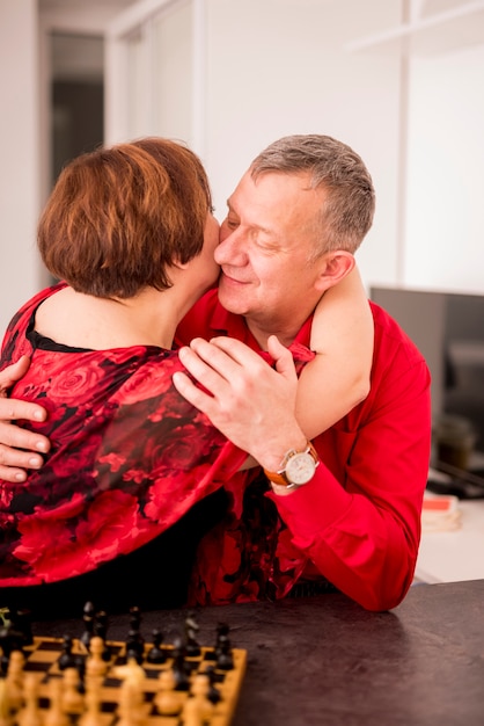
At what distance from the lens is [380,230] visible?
4.27 metres

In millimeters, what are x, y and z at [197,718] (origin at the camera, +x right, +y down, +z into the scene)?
(-47, 374, 985)

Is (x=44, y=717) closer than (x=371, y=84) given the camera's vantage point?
Yes

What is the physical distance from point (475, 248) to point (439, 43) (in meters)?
0.78

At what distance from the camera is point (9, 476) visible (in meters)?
1.38

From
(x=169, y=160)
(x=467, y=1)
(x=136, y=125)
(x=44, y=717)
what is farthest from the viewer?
(x=136, y=125)

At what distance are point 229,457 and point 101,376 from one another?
0.22 meters

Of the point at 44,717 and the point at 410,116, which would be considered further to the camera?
the point at 410,116

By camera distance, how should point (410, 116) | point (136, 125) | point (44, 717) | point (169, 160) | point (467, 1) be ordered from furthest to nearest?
point (136, 125), point (410, 116), point (467, 1), point (169, 160), point (44, 717)

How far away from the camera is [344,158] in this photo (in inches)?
65.2

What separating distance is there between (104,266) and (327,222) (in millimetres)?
478

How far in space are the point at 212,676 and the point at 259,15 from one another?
381 centimetres

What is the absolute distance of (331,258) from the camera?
1.72m

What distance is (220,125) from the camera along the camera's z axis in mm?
4434

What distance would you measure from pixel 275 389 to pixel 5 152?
15.7 ft

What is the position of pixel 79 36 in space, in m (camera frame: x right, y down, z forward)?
(-1.12, -2.24, 6.43)

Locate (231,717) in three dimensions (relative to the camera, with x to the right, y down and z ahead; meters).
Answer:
(-0.01, 0.40, 1.05)

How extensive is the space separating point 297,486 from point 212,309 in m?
0.66

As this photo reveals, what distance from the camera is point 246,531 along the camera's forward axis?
168cm

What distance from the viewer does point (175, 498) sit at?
4.37 feet

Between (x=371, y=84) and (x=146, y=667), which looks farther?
(x=371, y=84)

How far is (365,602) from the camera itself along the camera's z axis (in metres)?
1.40

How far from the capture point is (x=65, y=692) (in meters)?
1.04
